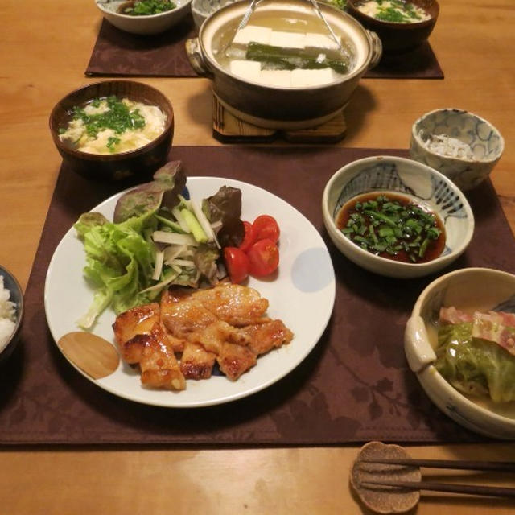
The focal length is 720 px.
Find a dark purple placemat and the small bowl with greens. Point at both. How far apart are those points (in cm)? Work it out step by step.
Dark purple placemat: pixel (177, 63), depth ≈ 85.0 cm
Small bowl with greens: pixel (396, 216), depth ≈ 67.1 cm
Offset across the image ≈ 29.2 cm
Depth offset = 85.0 - 67.1 = 17.9 cm
Distance = √(offset across the image² + depth offset²) = √(29.2² + 17.9²) = 34.2 cm
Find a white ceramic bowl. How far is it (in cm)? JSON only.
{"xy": [410, 187], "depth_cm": 69.1}
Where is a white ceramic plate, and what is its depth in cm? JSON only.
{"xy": [283, 295], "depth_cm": 61.4}
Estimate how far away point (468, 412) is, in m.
0.525
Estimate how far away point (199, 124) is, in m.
0.779
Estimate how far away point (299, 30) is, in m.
0.820
